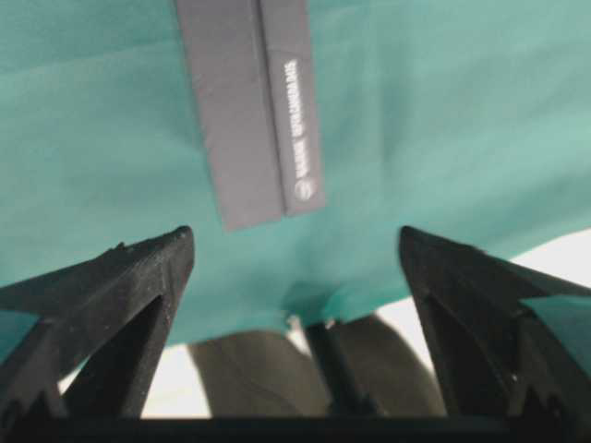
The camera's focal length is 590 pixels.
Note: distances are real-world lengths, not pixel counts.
pixel (413, 230) to pixel (402, 107) dist:
251 millimetres
larger camera distance pixel (517, 177) or pixel (473, 411):
pixel (517, 177)
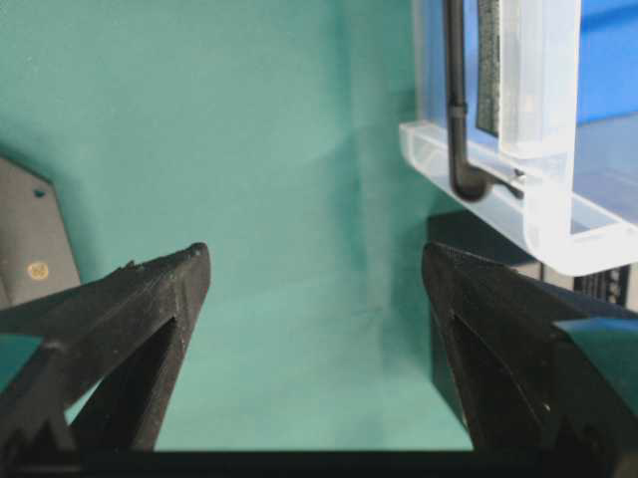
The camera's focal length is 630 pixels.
pixel (371, 210) to pixel (316, 161) dist:
52 millimetres
larger camera distance pixel (412, 373) or pixel (208, 299):
pixel (412, 373)
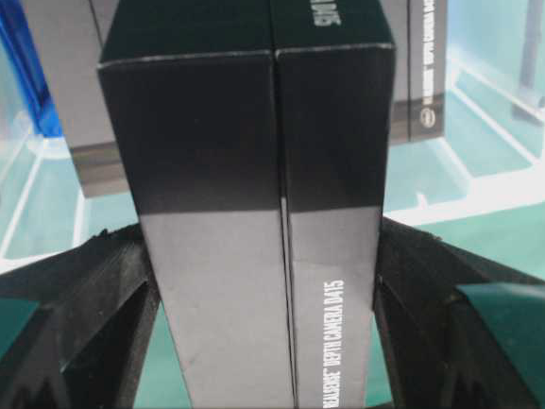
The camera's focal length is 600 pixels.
pixel (314, 379) to pixel (469, 46) dist:
306 millimetres
larger camera distance pixel (299, 128) or pixel (292, 264):
pixel (292, 264)
